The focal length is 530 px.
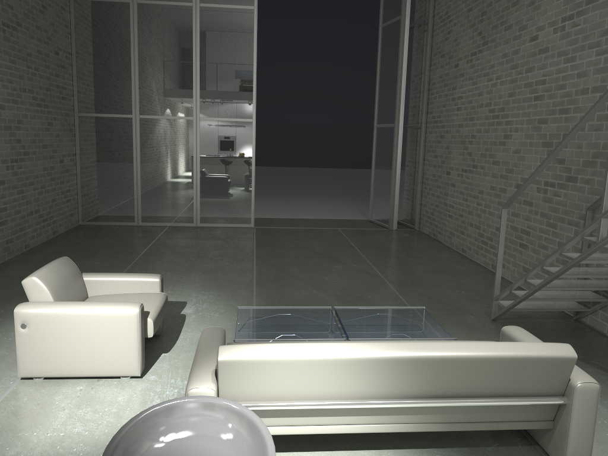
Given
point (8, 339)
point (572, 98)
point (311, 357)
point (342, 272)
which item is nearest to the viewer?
point (311, 357)

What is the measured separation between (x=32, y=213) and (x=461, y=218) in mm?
6500

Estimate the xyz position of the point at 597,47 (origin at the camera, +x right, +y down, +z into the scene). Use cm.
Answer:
(282, -173, 506)

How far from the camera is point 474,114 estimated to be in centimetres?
786

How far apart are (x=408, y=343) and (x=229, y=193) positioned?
766 centimetres

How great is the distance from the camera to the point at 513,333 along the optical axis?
3329 millimetres

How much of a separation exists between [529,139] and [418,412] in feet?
15.0

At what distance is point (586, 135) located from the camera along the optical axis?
17.1 feet

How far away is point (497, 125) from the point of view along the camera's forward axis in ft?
23.4

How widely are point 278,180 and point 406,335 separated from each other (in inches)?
692

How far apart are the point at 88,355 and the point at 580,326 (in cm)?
440

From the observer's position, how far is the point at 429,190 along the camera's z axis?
9841 millimetres

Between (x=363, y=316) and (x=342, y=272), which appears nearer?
(x=363, y=316)

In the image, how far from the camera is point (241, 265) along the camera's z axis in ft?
23.3

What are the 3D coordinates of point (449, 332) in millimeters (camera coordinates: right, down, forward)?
(1330, 955, 4824)

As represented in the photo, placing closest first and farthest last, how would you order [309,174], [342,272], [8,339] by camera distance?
1. [8,339]
2. [342,272]
3. [309,174]

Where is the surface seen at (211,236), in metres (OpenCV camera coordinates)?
(-1.59, 0.15, 9.05)

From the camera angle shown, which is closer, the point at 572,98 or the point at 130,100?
the point at 572,98

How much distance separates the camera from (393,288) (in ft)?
20.4

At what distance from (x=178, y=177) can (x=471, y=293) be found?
5.91 m

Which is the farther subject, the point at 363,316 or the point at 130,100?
the point at 130,100

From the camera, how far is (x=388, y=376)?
2601mm

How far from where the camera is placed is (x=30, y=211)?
7.67m
